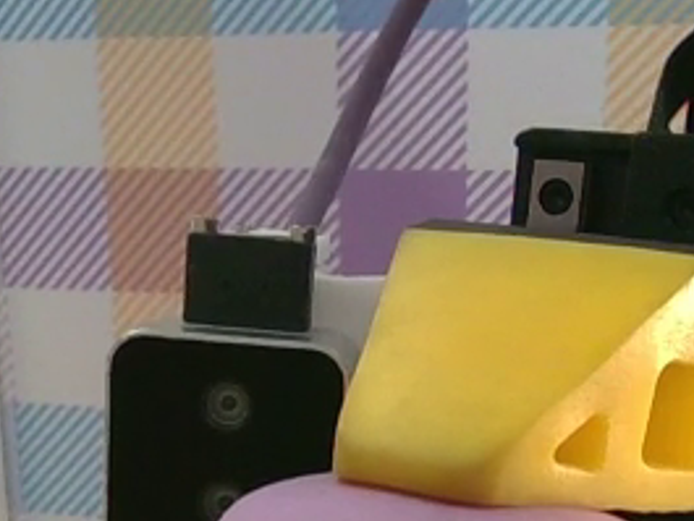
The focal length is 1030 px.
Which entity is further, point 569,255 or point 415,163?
point 415,163

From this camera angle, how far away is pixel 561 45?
65.3cm

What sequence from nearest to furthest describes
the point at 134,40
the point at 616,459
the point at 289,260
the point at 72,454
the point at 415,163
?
the point at 616,459
the point at 289,260
the point at 415,163
the point at 134,40
the point at 72,454

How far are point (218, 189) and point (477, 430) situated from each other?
0.664m

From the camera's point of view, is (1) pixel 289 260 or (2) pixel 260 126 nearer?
(1) pixel 289 260

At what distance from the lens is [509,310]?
0.094 m

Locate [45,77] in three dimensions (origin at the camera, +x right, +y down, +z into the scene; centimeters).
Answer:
(-21.1, -12.7, 77.2)

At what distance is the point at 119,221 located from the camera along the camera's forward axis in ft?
2.509

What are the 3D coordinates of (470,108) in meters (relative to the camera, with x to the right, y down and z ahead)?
(0.080, -0.097, 0.676)

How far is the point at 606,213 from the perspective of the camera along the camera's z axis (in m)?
0.160

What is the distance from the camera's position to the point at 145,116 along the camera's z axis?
0.750 metres

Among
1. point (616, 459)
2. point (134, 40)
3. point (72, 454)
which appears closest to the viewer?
point (616, 459)

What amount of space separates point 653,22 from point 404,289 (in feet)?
1.914

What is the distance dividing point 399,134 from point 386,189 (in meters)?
0.037

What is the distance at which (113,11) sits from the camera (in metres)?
0.751

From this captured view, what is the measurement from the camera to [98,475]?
0.791 meters

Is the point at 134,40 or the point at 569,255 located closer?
the point at 569,255

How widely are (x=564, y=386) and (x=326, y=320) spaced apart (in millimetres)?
104

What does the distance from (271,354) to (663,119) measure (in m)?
0.131

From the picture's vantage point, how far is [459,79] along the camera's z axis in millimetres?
676

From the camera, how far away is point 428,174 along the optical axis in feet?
2.257

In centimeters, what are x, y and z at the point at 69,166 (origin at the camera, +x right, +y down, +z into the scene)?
(-19.7, -6.5, 77.3)

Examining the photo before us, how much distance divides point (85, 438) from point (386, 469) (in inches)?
29.30
